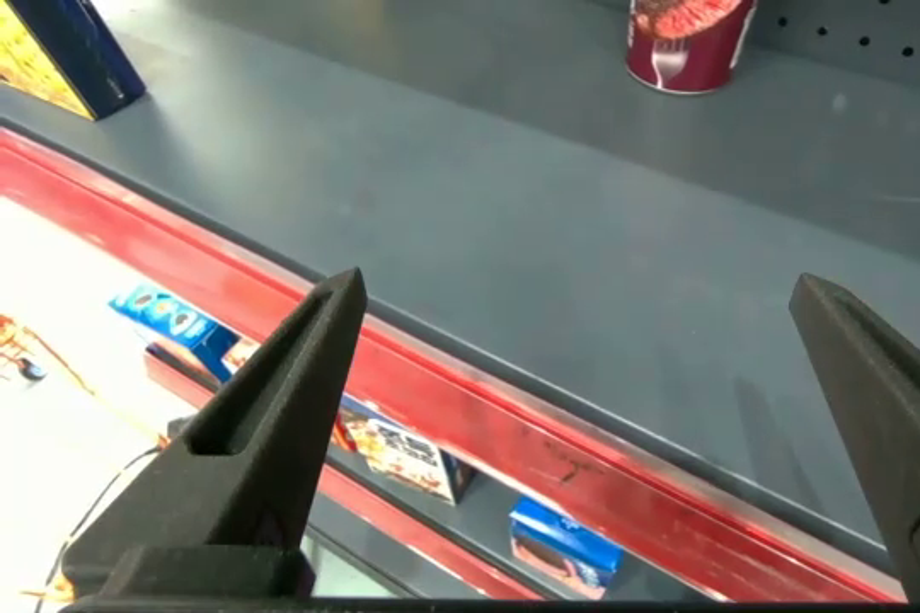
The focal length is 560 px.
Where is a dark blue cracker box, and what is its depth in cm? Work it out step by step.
Position in the image: (554, 544)
Opposite edges: (512, 520), (613, 577)
Apparent span = sqrt((613 - 512)^2 + (577 - 520)^2) = 116 px
True span ≈ 9.8 cm
Distance from the camera = focal length * true span / apparent span = 560 * 9.8 / 116 = 47.3 cm
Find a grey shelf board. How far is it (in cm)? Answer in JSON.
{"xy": [581, 220], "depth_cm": 29.9}
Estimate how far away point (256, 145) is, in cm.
32.7
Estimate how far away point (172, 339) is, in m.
0.618
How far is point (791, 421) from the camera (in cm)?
23.1
